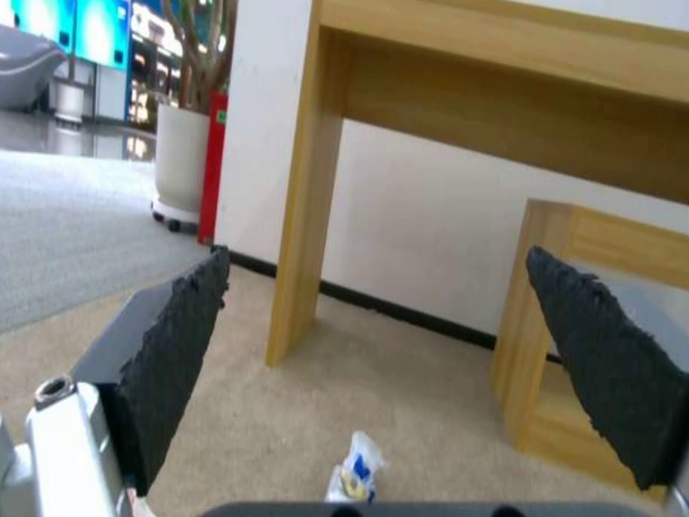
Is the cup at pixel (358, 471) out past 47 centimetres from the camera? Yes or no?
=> yes
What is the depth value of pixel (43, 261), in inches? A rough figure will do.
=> 49 inches.
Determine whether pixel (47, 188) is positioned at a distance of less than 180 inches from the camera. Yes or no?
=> yes
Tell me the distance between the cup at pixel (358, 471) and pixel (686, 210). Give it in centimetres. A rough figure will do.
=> Best guess: 145 centimetres.
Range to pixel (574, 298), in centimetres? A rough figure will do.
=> That's 10 centimetres.
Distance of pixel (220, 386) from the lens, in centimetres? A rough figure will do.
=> About 87 centimetres from the camera.
